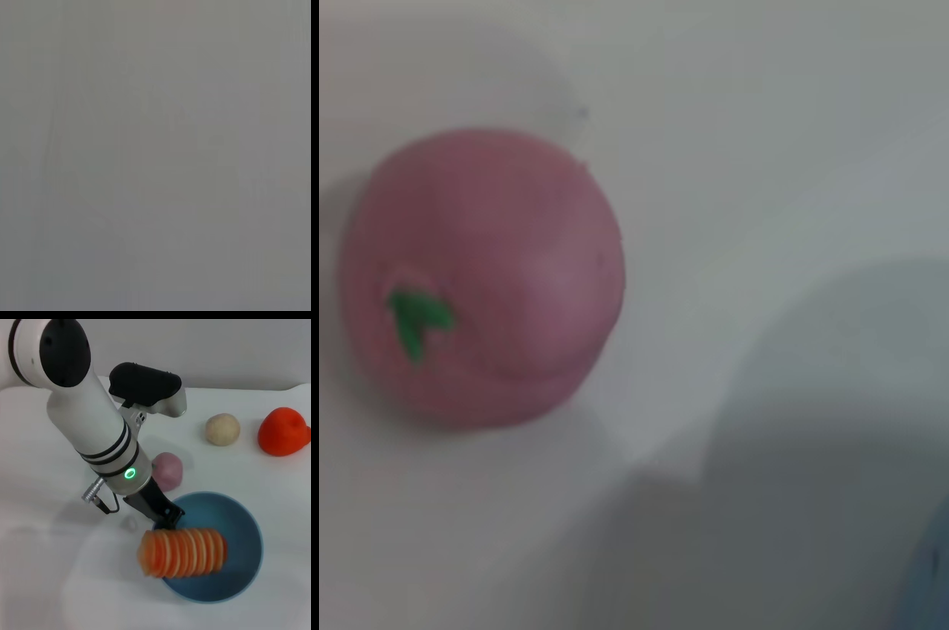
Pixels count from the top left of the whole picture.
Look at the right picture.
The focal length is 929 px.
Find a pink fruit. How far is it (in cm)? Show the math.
Position in the image: (483, 273)
Endpoints: (467, 131), (496, 427)
Span in pixels = sqrt((496 - 467)^2 + (427 - 131)^2) = 297 px
True span ≈ 6.2 cm
Depth = focal length * true span / span in pixels = 929 * 6.2 / 297 = 19.4 cm
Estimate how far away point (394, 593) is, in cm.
20.5
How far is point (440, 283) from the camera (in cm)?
18.1
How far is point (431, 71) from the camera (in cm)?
23.5
